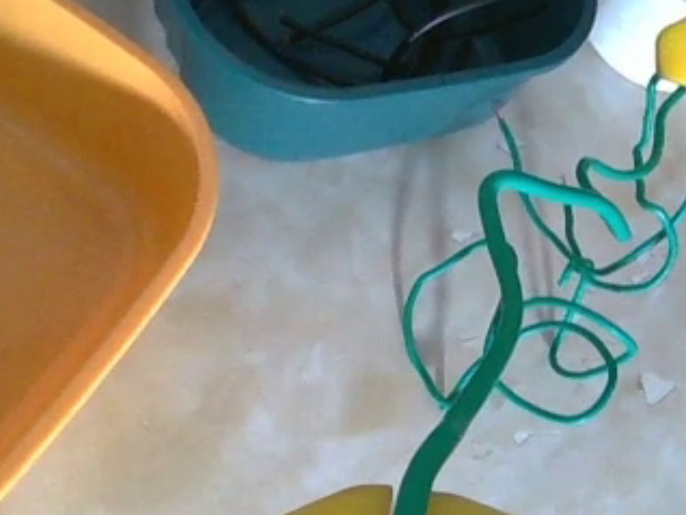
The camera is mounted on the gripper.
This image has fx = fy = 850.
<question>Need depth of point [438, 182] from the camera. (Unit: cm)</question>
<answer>34.2 cm.</answer>
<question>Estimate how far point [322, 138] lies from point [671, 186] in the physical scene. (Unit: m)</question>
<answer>Just about 0.171 m.</answer>
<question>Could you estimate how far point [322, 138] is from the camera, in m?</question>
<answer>0.299 m.</answer>
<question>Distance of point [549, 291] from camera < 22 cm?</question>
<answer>no</answer>
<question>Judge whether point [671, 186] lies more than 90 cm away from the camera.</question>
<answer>no</answer>
